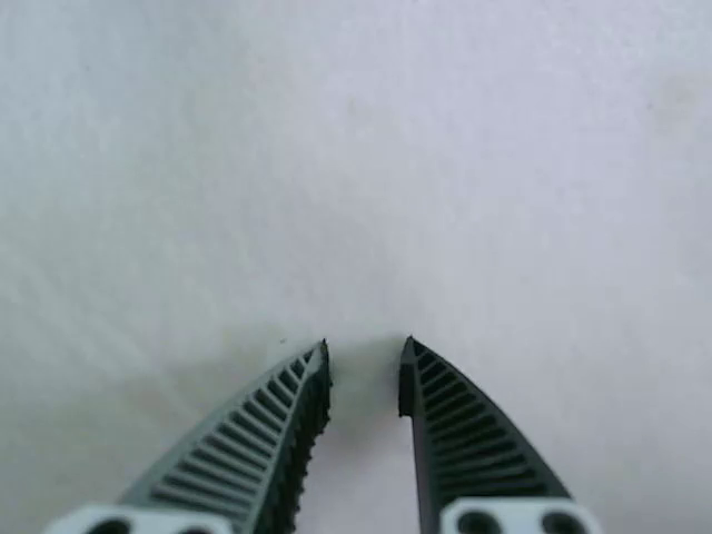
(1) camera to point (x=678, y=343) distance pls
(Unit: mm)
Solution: ~143 millimetres
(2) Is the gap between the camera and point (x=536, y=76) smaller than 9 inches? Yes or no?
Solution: yes
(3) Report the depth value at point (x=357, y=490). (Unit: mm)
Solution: ~142 millimetres
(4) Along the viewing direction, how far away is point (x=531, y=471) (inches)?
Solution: ~3.5 inches
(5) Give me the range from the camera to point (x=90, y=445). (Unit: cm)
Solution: ~13.7 centimetres
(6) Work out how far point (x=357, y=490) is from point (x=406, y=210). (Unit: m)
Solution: ~0.079 metres
